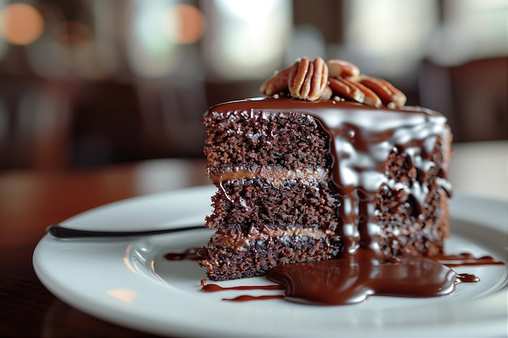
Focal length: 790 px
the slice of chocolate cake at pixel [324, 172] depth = 0.337 m
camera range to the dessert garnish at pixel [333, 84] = 0.348 m
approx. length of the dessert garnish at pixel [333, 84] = 0.059 m
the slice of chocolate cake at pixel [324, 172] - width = 0.084 m
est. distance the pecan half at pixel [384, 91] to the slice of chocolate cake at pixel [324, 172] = 0.047 m
